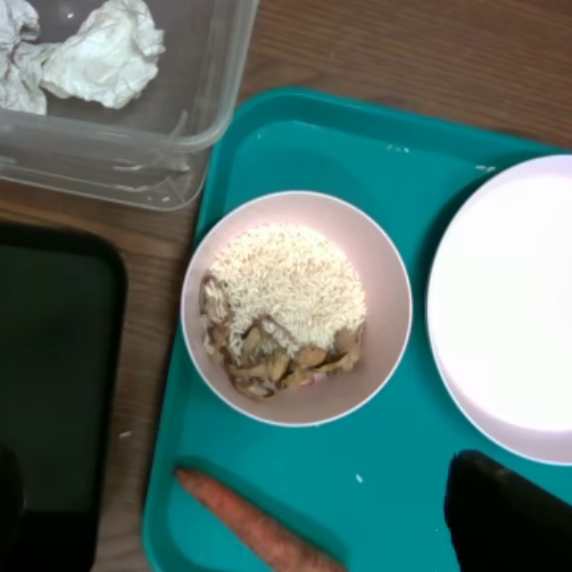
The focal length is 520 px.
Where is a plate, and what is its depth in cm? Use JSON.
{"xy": [569, 304], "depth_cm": 32.9}
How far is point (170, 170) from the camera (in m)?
0.299
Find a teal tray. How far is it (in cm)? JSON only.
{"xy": [391, 159], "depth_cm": 31.9}
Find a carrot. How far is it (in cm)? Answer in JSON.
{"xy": [197, 483], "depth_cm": 29.2}
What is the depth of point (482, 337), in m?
0.321
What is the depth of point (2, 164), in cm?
28.9
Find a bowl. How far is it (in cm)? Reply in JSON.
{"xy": [307, 405], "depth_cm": 27.6}
